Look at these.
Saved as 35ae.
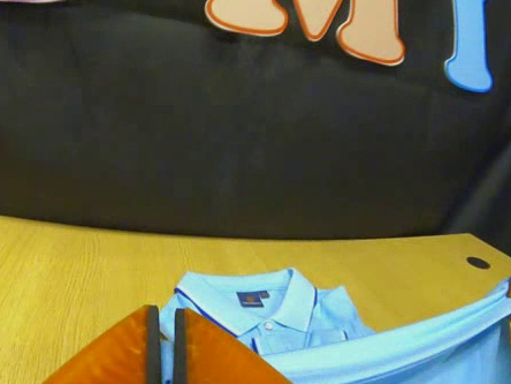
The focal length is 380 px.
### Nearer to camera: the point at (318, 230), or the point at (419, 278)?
point at (419, 278)

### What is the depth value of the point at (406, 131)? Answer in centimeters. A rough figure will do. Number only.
58

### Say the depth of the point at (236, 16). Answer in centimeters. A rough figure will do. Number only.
41

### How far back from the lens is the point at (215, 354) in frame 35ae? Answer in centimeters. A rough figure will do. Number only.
11

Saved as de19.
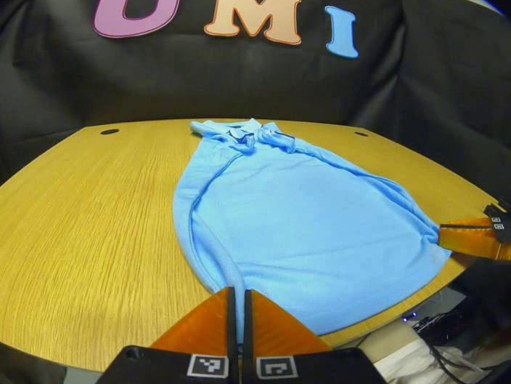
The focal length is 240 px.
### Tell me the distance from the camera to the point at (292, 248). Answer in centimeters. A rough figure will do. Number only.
21

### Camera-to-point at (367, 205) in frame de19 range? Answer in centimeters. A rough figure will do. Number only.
29

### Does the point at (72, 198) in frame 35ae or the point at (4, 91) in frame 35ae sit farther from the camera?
point at (72, 198) in frame 35ae

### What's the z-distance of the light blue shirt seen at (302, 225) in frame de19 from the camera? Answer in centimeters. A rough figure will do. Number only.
25

